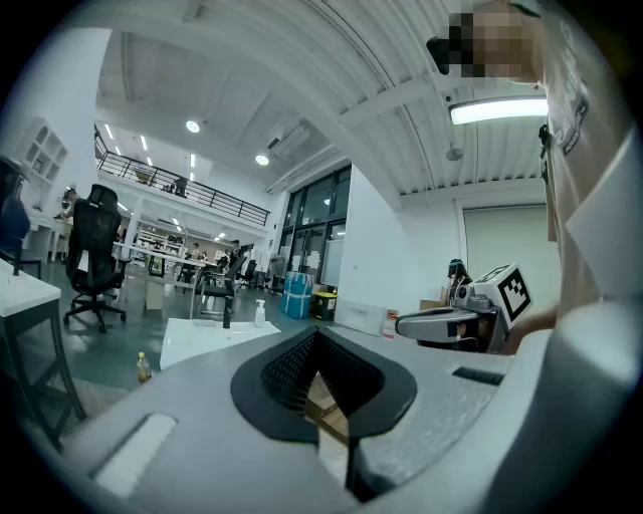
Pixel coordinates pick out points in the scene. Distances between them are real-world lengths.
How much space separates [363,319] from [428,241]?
1.846 meters

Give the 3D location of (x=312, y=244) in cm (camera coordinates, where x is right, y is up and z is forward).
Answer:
(-23.9, 29.3, 487.6)

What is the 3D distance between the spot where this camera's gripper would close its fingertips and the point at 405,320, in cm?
12.1

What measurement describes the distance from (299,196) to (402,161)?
484.9cm

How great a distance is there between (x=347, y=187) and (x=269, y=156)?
3.632m

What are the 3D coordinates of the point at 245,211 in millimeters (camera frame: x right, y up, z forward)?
(-3363, 1904, 6303)

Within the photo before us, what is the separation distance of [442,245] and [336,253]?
2.596 meters

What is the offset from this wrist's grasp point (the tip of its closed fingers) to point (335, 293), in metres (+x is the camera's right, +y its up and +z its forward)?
(0.353, -0.938, 3.535)

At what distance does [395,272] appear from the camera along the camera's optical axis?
2610mm

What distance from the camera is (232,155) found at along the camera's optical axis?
17.814ft

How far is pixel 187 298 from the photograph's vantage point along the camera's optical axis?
7.499 ft

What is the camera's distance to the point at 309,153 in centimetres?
521.5

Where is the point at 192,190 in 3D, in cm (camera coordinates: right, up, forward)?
(-508.8, 252.3, 471.4)

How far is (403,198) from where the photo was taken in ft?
8.730

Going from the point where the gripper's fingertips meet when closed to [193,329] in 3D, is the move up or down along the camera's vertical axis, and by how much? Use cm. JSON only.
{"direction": "down", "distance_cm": 32.0}

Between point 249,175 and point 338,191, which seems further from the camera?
point 249,175

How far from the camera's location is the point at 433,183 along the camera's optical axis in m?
2.102

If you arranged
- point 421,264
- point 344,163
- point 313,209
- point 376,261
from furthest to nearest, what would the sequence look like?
point 313,209
point 344,163
point 376,261
point 421,264

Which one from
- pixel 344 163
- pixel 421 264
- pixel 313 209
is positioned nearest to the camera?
pixel 421 264

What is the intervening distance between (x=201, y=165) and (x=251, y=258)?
17.331ft

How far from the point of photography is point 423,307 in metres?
2.139

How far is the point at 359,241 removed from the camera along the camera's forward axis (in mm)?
3294

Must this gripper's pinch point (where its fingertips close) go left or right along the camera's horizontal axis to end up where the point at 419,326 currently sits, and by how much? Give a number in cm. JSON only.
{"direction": "right", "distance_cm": 11.1}

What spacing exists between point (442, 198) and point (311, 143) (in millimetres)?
4626

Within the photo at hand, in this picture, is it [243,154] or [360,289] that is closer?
[360,289]

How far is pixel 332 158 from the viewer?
15.201 ft
